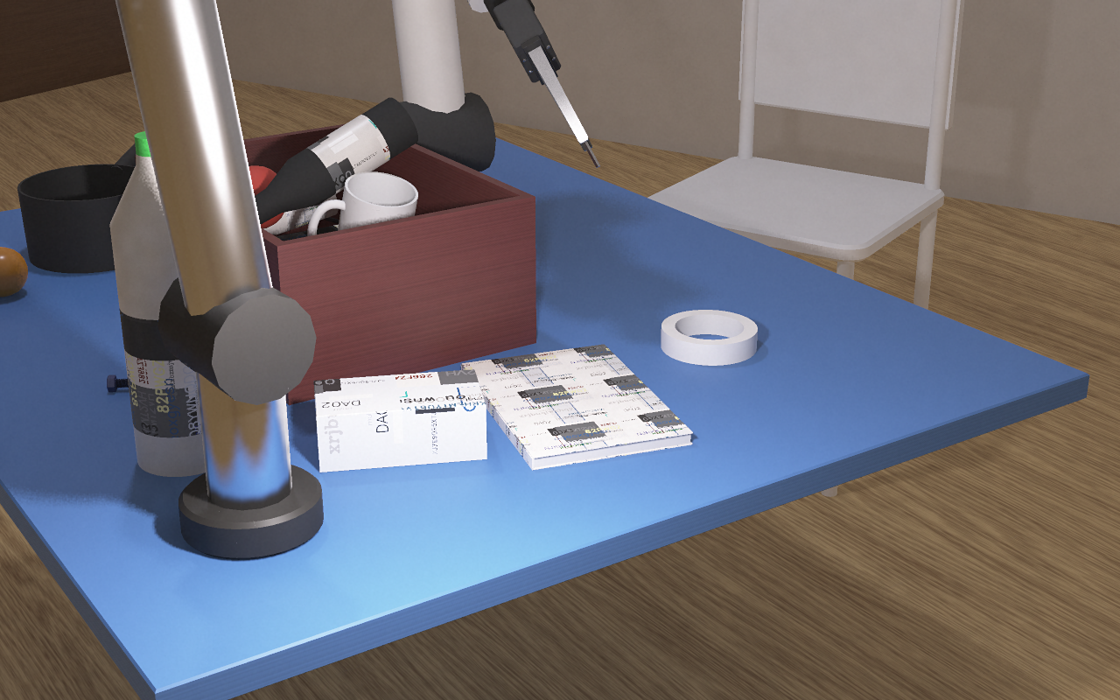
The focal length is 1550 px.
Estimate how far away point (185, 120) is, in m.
1.151
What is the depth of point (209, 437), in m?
1.276
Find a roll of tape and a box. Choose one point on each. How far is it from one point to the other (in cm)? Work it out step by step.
Roll of tape: pixel (709, 348), depth ≈ 165.8 cm
Box: pixel (400, 420), depth ≈ 142.5 cm
Offset across the image ≈ 31.4 cm
Depth offset = 165.8 - 142.5 = 23.3 cm
Straight-line distance = √(offset across the image² + depth offset²) = √(31.4² + 23.3²) = 39.1 cm
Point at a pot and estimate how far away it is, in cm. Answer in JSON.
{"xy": [73, 223], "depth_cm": 191.4}
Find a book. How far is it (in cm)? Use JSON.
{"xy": [575, 407], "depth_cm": 153.5}
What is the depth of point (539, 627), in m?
2.308
